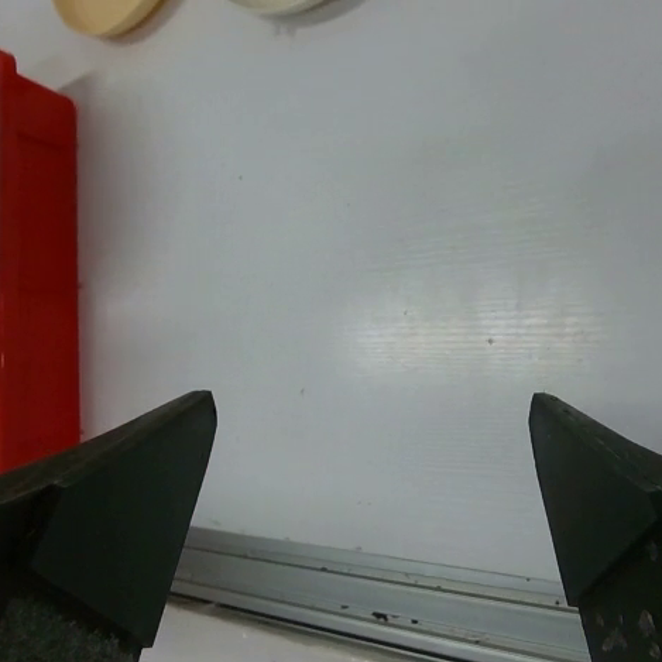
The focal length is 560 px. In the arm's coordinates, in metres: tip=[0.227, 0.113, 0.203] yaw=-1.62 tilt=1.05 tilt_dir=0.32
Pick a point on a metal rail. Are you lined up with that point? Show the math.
Metal rail: at (393, 587)
Going straight down, the gripper lands at: (561, 390)
Error right in the image ≈ -0.114 m
Error up in the image ≈ -0.131 m
Image right, in the arm's axes = (cos(yaw), sin(yaw)) = (cos(-1.62), sin(-1.62)) = (-0.049, -0.999)
Image up, in the arm's axes = (-sin(yaw), cos(yaw)) = (0.999, -0.049)
Move = error right × image right + error up × image up = -0.114 × (-0.049, -0.999) + (-0.131) × (0.999, -0.049) = (-0.125, 0.120) m
Goal = tip + move = (0.227, 0.113) + (-0.125, 0.120) = (0.102, 0.233) m
Length of the move = √((-0.125)² + 0.120²) = 0.173 m
Lined up (within 0.02 m)? 0.173 ≥ 0.02, so no
